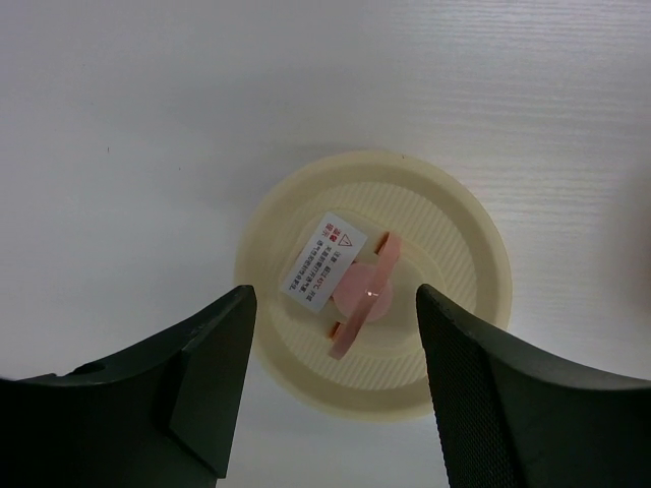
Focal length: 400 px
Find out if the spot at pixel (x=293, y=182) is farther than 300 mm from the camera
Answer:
Nope.
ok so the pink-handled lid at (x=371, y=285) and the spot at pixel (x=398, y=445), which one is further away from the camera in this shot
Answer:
The spot at pixel (x=398, y=445).
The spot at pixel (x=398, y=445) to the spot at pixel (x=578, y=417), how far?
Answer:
About 228 mm.
